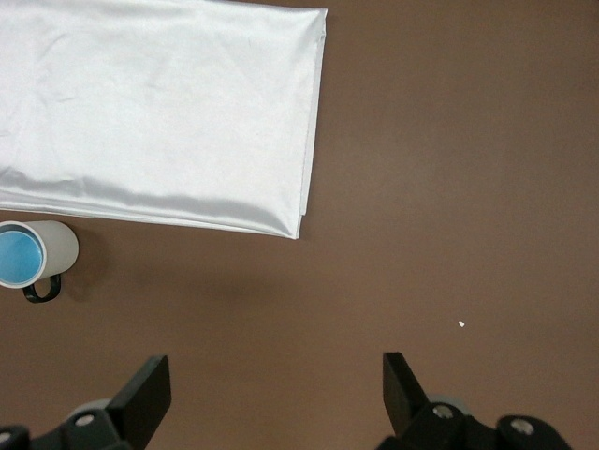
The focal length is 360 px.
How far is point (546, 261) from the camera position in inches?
22.46

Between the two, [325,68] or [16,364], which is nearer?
[325,68]

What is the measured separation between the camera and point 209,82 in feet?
1.845

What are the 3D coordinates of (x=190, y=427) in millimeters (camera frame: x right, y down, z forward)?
(-184, 334, 596)

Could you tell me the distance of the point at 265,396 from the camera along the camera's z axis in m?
0.590

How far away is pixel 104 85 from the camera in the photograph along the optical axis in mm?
566

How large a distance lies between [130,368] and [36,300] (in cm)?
18.0

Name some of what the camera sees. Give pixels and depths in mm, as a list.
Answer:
- mug [59, 246]: 532 mm
- cup [17, 255]: 527 mm

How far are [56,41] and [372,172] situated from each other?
53.6 cm

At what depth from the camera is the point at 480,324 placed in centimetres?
57.8

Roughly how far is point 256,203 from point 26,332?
1.439 feet

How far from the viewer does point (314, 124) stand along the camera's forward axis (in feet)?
1.845

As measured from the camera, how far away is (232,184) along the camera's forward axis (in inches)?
22.25

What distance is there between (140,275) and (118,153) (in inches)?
7.73

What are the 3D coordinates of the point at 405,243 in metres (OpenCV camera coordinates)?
(0.165, 0.027, 0.573)

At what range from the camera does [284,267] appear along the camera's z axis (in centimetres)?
57.8
